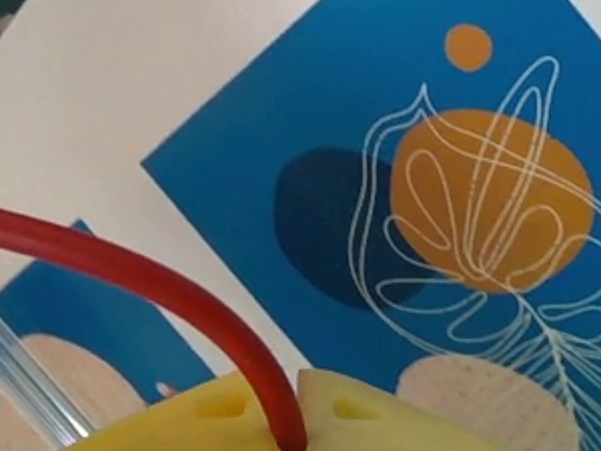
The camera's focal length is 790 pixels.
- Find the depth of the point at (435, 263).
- Somewhere near 67.0 centimeters.
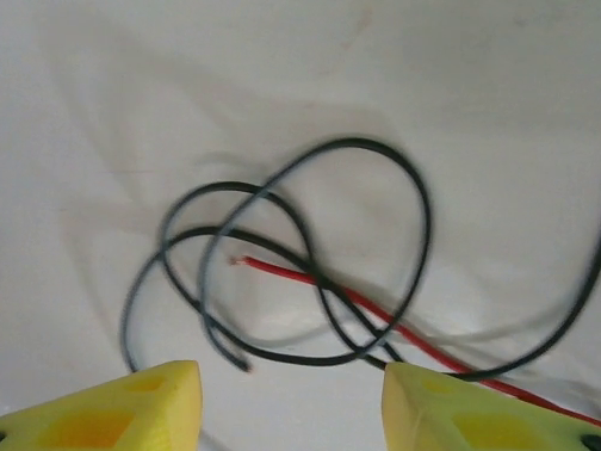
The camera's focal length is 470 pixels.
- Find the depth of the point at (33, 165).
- Somewhere near 19.3 centimeters.
